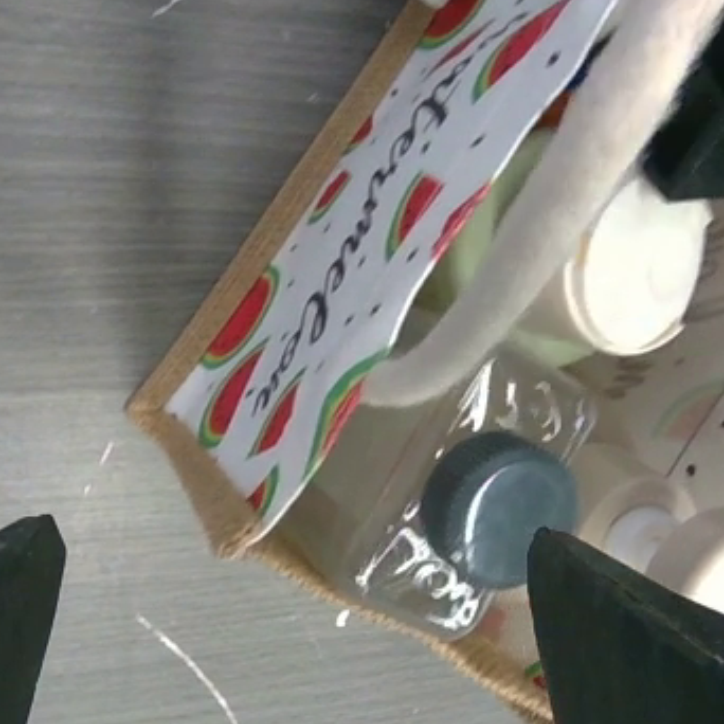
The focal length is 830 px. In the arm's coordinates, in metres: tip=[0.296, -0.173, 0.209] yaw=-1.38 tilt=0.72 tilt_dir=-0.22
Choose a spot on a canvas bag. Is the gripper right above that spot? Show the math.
Canvas bag: at (255, 386)
Where the gripper would land: (132, 376)
Offset right in the picture ≈ 0.031 m
Offset up in the picture ≈ 0.006 m
Picture right, in the arm's axes = (cos(yaw), sin(yaw)) = (cos(-1.38), sin(-1.38)) = (0.190, -0.982)
Picture up, in the arm's axes = (-sin(yaw), cos(yaw)) = (0.982, 0.190)
Move = offset right * picture right + offset up * picture up = 0.031 * (0.190, -0.982) + 0.006 * (0.982, 0.190) = (0.012, -0.029) m
New position = tip + move = (0.296, -0.173) + (0.012, -0.029) = (0.308, -0.202) m
Length of the move = sqrt(0.012^2 + (-0.029)^2) = 0.031 m
Lined up (within 0.02 m)? 0.031 >= 0.02, so no
